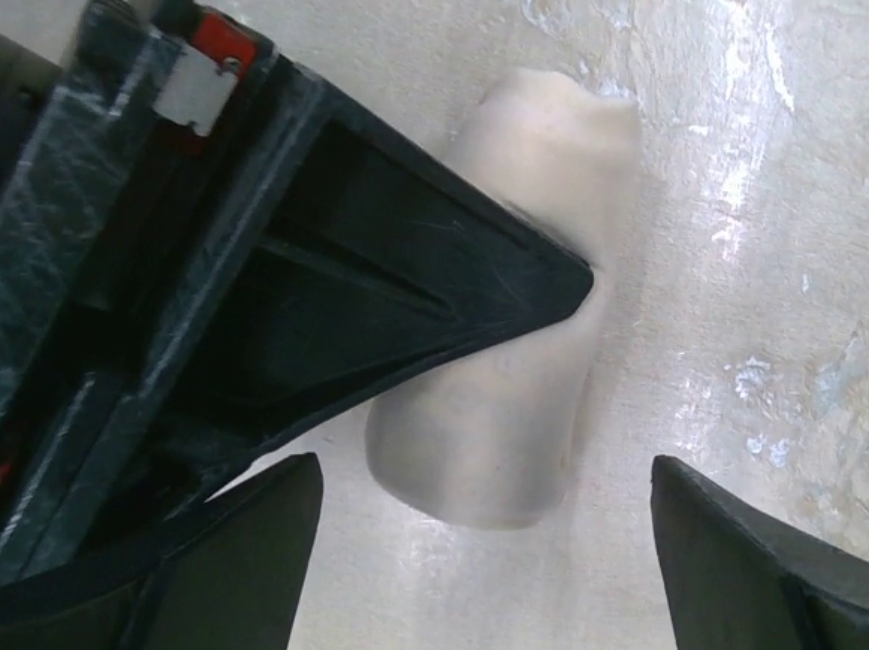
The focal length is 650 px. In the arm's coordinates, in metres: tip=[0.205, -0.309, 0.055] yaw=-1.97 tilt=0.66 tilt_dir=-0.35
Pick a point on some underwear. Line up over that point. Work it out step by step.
Underwear: pixel (503, 434)
Going straight down, the gripper lands at: (485, 460)
Error right in the picture ≈ 0.004 m
Error up in the picture ≈ 0.006 m
Picture right, in the arm's axes = (cos(yaw), sin(yaw)) = (cos(-1.97), sin(-1.97)) = (-0.389, -0.921)
Picture up, in the arm's axes = (-sin(yaw), cos(yaw)) = (0.921, -0.389)
Move = error right · picture right + error up · picture up = 0.004 · (-0.389, -0.921) + 0.006 · (0.921, -0.389) = (0.004, -0.006) m
Goal = tip + move = (0.205, -0.309) + (0.004, -0.006) = (0.209, -0.315) m
Distance to move = √(0.004² + (-0.006)²) = 0.007 m
Lined up before the move (within 0.02 m)? 0.007 < 0.02, so yes
